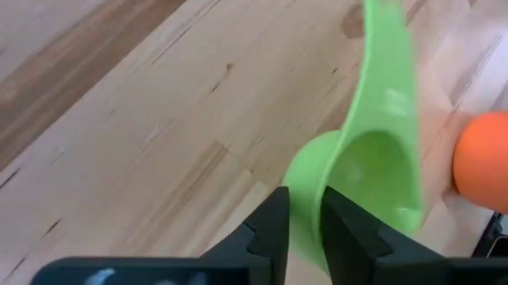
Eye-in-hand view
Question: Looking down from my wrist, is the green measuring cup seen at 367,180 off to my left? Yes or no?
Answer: no

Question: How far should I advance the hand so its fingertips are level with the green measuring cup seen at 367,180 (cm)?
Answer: 3.2

